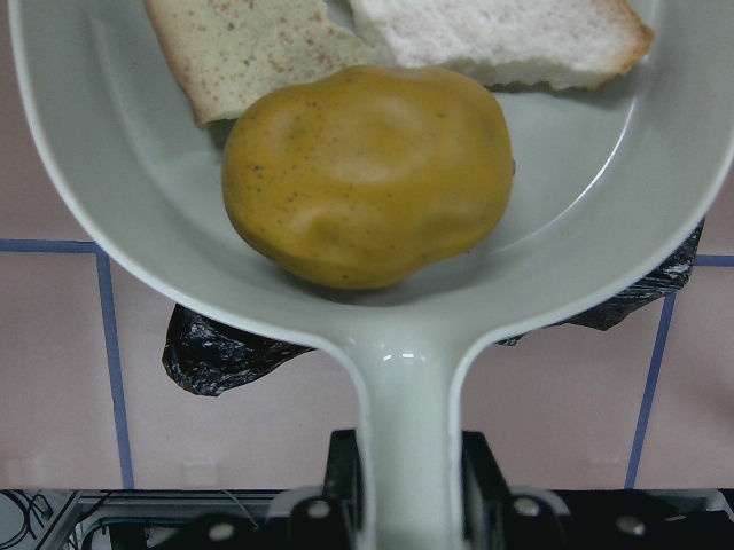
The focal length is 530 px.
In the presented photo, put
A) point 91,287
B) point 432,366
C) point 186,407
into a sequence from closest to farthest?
point 432,366 < point 91,287 < point 186,407

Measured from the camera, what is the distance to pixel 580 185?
7.66 inches

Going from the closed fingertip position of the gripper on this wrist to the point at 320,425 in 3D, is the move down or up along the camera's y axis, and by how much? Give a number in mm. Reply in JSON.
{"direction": "down", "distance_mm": 77}

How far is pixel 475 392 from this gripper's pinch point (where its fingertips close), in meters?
0.331

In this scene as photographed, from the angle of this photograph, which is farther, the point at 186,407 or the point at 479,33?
the point at 186,407

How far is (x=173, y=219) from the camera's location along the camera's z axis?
0.183 metres

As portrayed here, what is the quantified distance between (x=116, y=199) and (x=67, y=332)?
33.2 centimetres

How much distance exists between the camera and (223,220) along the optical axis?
191 millimetres

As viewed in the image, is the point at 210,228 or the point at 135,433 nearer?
the point at 210,228

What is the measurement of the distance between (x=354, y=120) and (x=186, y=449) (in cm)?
41.6

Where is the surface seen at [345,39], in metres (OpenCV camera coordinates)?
(-0.008, -0.079, 0.178)

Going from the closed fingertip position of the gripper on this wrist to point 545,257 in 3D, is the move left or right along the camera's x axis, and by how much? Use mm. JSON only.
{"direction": "right", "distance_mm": 48}

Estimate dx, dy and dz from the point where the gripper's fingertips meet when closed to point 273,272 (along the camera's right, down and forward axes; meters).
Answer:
(-0.045, -0.059, 0.024)

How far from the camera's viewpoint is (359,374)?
0.146 metres

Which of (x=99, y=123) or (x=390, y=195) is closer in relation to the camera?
(x=390, y=195)

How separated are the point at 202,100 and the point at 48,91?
46 millimetres

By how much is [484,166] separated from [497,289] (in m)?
0.041

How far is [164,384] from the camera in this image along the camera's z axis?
1.497 feet

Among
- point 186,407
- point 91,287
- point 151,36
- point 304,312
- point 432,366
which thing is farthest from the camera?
point 186,407

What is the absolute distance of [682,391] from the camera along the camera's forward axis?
49.0cm

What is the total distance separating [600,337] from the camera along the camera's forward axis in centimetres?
46.9

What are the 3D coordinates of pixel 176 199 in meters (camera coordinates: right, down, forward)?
(-0.069, -0.027, 0.189)

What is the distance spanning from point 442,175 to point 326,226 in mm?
35

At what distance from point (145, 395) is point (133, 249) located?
35.2 centimetres

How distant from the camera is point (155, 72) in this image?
18.8 cm

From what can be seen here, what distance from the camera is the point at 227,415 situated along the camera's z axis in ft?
1.536

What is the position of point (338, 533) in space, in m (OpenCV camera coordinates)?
(-0.006, 0.051, 0.106)
